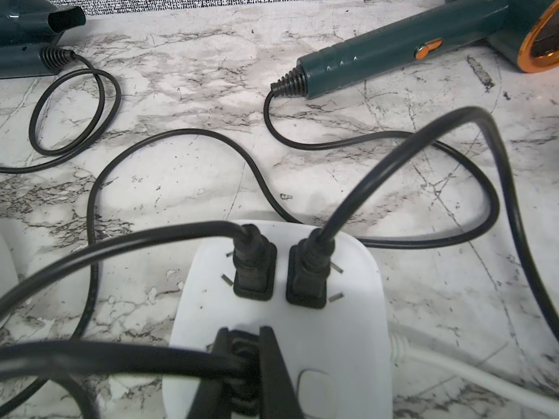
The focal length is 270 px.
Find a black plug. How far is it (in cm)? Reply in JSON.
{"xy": [319, 267], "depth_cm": 10.2}
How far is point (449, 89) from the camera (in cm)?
21.6
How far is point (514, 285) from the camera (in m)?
0.14
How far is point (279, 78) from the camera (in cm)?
25.5
